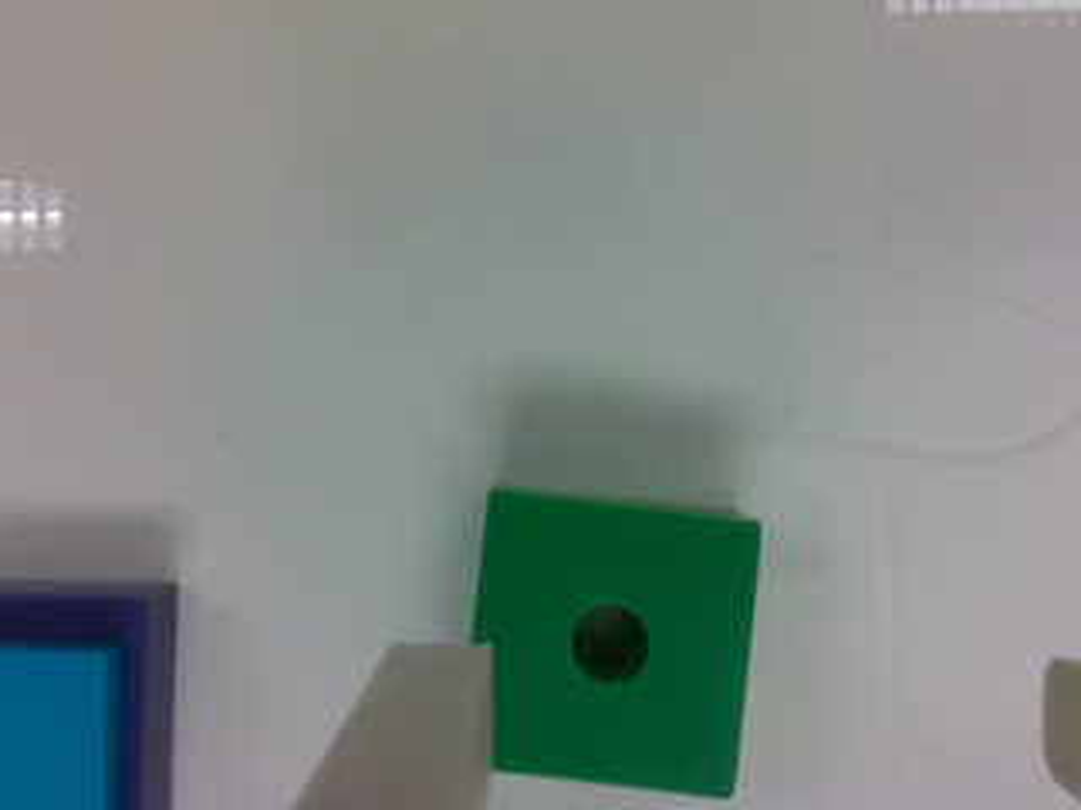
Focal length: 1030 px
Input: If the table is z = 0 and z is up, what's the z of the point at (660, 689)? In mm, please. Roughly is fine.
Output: approx. 31 mm
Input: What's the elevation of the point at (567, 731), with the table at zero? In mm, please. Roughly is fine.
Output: approx. 30 mm
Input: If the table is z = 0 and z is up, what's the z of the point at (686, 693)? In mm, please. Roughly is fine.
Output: approx. 31 mm
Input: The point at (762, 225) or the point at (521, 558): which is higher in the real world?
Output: the point at (521, 558)
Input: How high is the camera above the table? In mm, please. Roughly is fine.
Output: approx. 249 mm
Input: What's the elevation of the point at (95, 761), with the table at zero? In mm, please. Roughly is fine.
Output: approx. 26 mm
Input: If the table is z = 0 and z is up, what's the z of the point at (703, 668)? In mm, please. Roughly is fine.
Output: approx. 31 mm
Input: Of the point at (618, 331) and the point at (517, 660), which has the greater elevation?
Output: the point at (517, 660)
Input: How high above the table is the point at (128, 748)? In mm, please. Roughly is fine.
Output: approx. 19 mm
